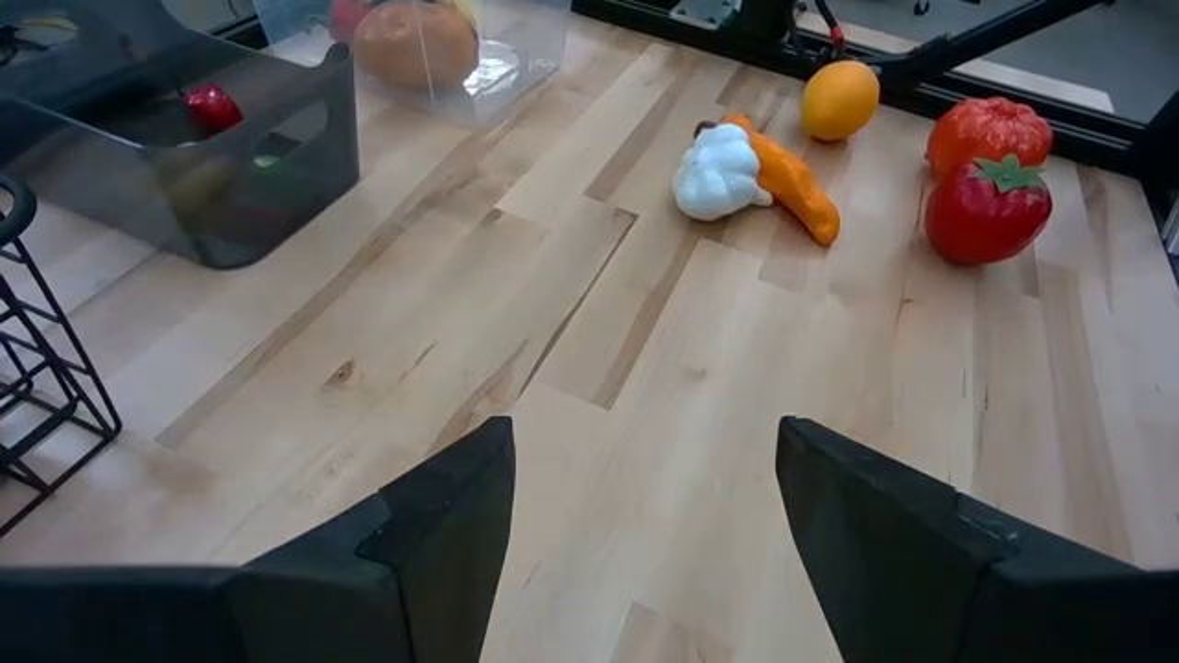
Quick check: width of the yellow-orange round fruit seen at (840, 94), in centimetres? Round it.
6
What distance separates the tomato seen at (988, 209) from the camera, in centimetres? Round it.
37
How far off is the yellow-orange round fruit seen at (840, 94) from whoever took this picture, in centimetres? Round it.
46
